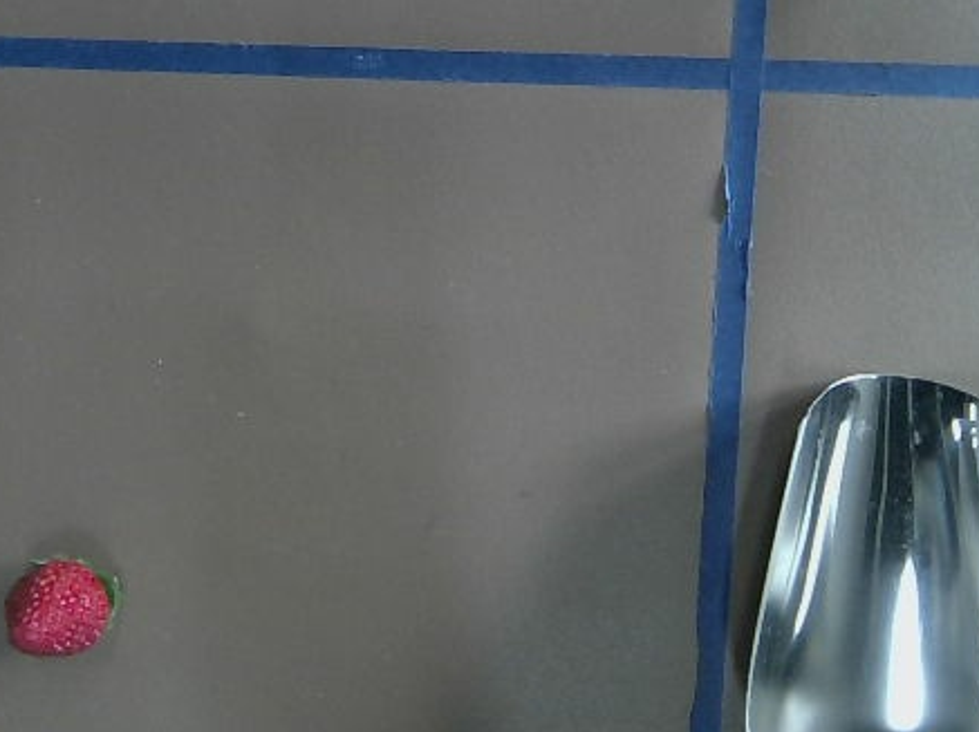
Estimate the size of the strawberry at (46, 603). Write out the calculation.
True size ~ 3.2 cm
Endpoints: (11, 587), (103, 629)
Apparent size = sqrt((103 - 11)**2 + (629 - 587)**2) = 101 px
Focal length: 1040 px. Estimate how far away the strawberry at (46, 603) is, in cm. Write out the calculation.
Distance from the camera = focal length * true size / apparent size = 1040 * 3.2 / 101 = 33.0 cm
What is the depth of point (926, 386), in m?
0.319
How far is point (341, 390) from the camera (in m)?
0.342
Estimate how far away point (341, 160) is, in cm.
33.8
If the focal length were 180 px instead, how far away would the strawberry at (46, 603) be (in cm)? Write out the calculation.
Distance from the camera = focal length * true size / apparent size = 180 * 3.2 / 101 = 5.7 cm
